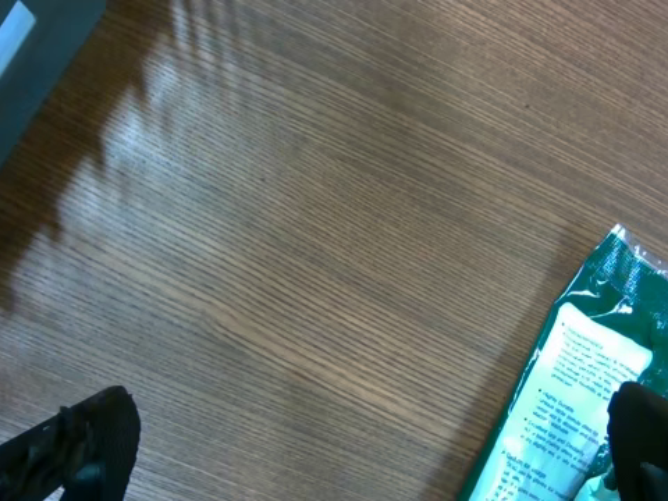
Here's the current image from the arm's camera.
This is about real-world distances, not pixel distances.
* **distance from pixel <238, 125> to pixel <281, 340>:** 10 centimeters
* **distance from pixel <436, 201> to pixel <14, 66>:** 18 centimeters
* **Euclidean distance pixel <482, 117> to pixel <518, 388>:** 14 centimeters
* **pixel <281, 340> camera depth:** 21 centimeters
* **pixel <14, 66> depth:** 18 centimeters
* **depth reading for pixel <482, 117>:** 23 centimeters
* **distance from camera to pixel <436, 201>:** 22 centimeters
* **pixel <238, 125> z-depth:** 22 centimeters
